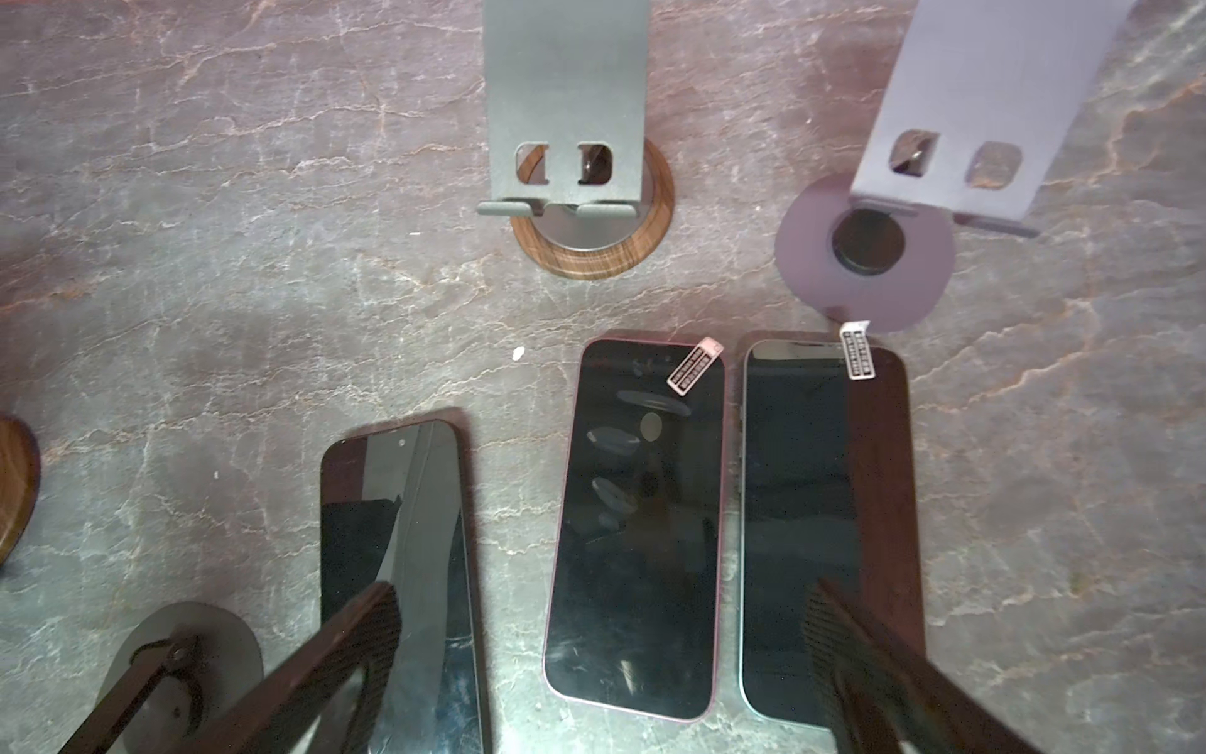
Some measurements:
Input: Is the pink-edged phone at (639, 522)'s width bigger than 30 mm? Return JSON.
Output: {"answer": true}
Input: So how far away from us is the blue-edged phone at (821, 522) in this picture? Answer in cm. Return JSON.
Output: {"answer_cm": 18}
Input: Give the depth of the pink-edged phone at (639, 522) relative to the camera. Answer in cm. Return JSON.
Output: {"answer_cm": 19}
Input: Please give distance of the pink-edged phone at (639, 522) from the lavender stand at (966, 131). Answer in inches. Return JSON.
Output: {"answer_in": 7}
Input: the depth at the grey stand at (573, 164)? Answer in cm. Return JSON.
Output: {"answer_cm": 18}
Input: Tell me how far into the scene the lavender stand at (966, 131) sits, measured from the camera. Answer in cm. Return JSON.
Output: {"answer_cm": 15}
